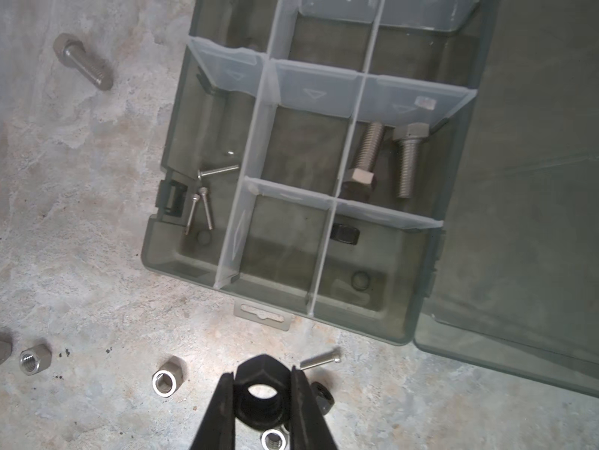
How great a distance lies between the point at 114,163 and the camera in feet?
0.751

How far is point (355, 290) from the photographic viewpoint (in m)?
0.220

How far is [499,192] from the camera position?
22.3 centimetres

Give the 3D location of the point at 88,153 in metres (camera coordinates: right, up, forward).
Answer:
(-0.212, 0.067, 0.229)

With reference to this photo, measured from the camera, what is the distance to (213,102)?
230 mm

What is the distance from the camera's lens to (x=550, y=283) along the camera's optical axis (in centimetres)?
22.0

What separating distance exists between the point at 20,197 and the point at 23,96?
0.323 feet

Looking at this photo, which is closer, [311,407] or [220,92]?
[311,407]

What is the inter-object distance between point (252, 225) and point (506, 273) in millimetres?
205

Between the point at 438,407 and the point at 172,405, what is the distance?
0.235 m

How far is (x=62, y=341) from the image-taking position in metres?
0.221

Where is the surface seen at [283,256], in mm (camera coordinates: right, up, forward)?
(-15, -27, 221)

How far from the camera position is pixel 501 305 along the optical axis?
219 mm

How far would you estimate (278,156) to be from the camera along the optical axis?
0.226 m

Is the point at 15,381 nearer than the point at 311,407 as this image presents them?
No

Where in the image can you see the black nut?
[258, 411]

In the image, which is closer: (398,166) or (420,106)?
(420,106)

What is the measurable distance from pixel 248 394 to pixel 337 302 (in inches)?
5.48
